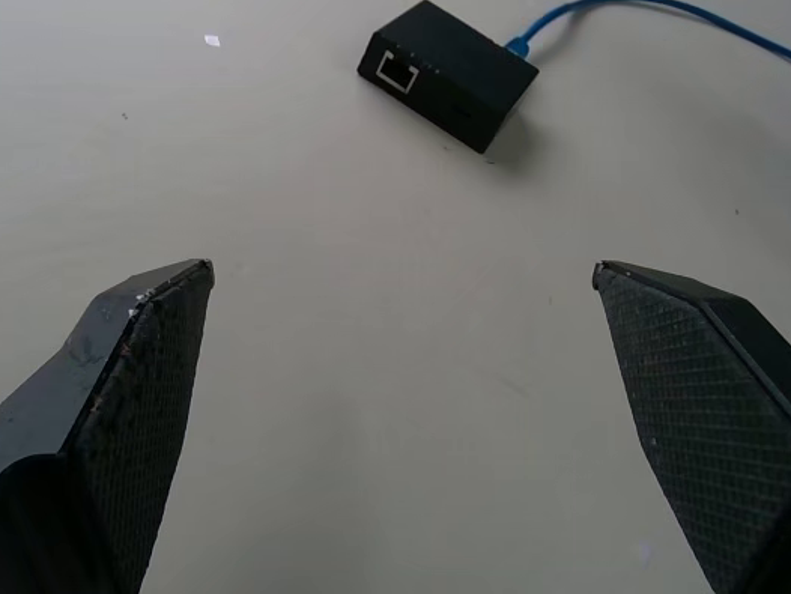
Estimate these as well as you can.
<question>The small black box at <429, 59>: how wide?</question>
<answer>5.7cm</answer>
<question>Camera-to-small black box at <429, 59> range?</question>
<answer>22.2cm</answer>
